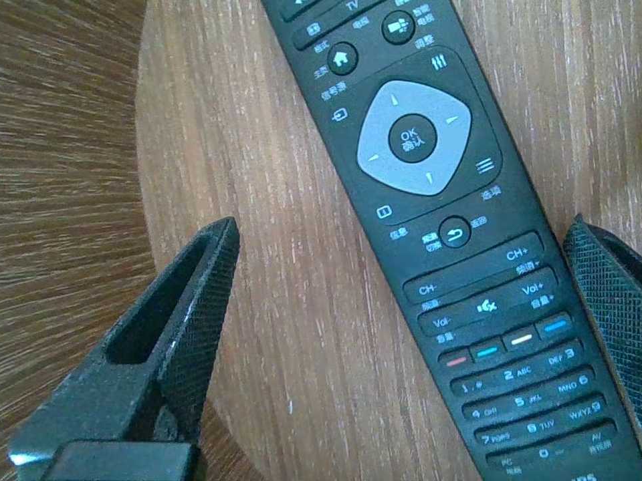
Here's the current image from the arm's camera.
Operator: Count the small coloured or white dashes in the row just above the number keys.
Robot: Four dashes
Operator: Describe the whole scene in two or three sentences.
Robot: A black remote control with a silver-grey navigation pad lies diagonally on a light brown wood-grain surface. Dark textured gripper fingers reach in from the lower left and the right edge. A darker brown wood-grain area with a curved boundary fills the left side.
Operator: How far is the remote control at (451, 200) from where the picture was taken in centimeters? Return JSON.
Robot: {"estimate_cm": 12.2}
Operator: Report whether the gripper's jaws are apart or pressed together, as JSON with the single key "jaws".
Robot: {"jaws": "apart"}
